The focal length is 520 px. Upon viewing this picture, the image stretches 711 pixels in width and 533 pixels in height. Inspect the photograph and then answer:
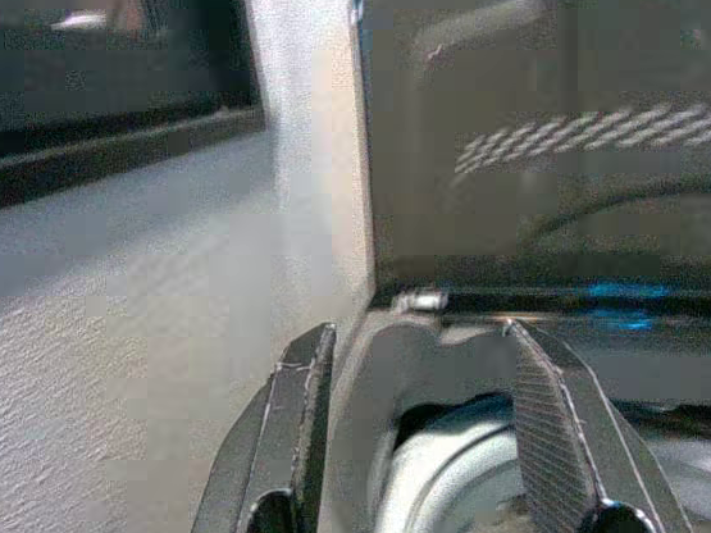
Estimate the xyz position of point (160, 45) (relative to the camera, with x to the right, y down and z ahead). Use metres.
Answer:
(-0.187, -0.213, 0.503)

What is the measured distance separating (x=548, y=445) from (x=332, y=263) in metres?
0.65

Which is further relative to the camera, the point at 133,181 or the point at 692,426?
the point at 692,426

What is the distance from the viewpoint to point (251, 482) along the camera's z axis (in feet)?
0.23

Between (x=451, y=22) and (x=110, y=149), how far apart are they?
279 millimetres

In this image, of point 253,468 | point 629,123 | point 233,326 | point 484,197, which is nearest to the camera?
point 253,468

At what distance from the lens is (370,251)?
1.573ft

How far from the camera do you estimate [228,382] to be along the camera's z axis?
0.56m

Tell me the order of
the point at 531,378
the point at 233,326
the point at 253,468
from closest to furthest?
the point at 253,468 < the point at 531,378 < the point at 233,326

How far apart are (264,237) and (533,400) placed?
23.11 inches

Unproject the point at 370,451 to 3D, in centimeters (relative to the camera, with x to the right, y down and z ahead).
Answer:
(1.2, 14.1, 39.4)

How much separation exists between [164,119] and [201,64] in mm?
111

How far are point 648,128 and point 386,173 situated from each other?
0.678 ft

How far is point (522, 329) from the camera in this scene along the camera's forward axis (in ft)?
0.33

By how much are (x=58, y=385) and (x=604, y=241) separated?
1.432 ft

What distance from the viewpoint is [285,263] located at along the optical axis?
2.346ft

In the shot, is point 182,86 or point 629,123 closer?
point 629,123

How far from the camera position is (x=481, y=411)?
1.701 ft

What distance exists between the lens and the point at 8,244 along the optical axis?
320 mm

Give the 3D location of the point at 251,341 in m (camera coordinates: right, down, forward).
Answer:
(-0.122, 0.089, 0.616)

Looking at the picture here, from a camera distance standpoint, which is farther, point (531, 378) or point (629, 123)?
point (629, 123)

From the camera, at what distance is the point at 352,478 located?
0.35m

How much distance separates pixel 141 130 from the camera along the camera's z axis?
1.497ft
